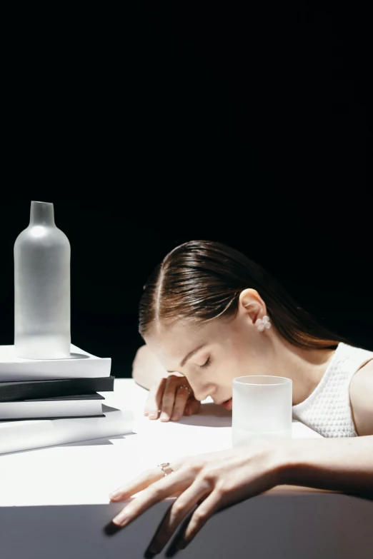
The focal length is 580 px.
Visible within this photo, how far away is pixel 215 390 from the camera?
1.42 m

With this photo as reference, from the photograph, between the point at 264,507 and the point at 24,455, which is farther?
the point at 24,455

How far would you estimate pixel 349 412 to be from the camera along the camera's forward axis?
135 cm

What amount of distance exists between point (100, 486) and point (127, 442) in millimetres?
253

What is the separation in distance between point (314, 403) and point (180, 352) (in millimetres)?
349

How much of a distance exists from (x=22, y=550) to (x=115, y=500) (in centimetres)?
16

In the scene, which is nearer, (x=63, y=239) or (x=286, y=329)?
(x=63, y=239)

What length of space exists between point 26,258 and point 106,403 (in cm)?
45

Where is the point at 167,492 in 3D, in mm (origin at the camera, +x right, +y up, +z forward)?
(-29, -323, 878)

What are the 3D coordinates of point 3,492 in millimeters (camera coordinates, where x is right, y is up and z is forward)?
(-285, -333, 905)

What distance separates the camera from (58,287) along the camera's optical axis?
1252 millimetres

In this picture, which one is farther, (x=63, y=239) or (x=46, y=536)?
(x=63, y=239)

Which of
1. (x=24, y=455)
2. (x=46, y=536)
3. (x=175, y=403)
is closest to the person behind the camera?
(x=46, y=536)

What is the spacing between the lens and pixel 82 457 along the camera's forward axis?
1088 millimetres

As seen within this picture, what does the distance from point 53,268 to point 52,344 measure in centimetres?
16

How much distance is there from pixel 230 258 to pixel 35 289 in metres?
0.59

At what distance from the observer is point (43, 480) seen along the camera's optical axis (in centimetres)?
96

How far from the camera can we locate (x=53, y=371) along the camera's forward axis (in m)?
1.16

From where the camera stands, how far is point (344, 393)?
54.2 inches

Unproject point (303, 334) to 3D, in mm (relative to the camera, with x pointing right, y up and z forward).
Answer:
(319, -150, 1582)

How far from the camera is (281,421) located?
3.64 feet

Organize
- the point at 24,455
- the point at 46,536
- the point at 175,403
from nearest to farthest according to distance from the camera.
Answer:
the point at 46,536, the point at 24,455, the point at 175,403

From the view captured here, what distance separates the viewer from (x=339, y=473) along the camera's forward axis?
0.93m
